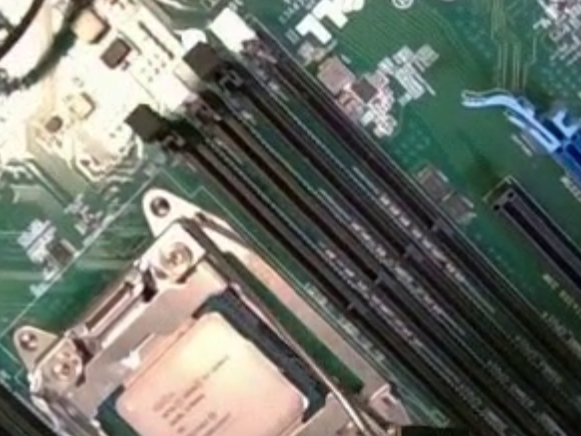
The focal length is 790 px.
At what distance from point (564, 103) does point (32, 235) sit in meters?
0.145

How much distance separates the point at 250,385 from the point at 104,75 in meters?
0.089

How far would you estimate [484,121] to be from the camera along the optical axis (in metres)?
0.196

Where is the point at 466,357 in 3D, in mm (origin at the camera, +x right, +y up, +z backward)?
(47, -37, -205)

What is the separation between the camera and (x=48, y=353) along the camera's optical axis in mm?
224

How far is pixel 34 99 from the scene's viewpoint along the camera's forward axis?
0.699 ft

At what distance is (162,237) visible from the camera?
0.692 ft

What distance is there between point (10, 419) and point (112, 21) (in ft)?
0.378

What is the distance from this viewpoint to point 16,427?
23.1cm

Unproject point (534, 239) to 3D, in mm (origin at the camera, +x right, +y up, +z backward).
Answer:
(60, -5, -189)

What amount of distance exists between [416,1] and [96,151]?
9.1 centimetres

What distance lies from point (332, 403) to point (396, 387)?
0.018 meters

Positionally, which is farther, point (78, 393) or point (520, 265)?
point (78, 393)

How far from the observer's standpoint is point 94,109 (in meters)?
0.211

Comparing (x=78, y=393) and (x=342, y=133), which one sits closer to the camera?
(x=342, y=133)

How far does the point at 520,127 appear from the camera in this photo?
195 mm

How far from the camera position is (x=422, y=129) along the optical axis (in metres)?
0.198

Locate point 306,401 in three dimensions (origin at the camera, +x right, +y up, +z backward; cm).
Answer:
(0.5, -4.9, -21.1)

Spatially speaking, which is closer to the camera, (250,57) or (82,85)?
(250,57)

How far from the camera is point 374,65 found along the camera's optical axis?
0.647ft

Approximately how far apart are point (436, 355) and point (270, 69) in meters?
0.086
